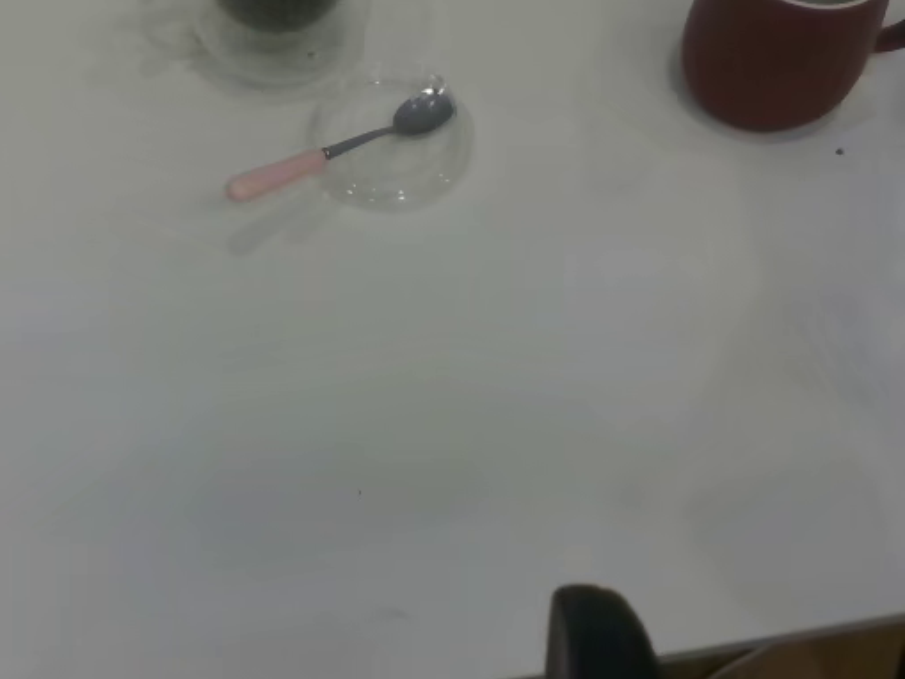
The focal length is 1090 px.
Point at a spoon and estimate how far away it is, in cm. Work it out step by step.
Location: (429, 109)
Opposite edges: (234, 200), (451, 99)
Size in the image = √((451 − 234)² + (200 − 99)²) = 239 px
Real size ≈ 13.3 cm
Distance from the camera = focal length × real size / size in the image = 1090 × 13.3 / 239 = 60.7 cm
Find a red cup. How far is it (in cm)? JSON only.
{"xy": [776, 47], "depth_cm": 52.9}
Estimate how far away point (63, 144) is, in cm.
59.8
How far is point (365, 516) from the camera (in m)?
0.501
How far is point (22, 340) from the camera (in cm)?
54.6
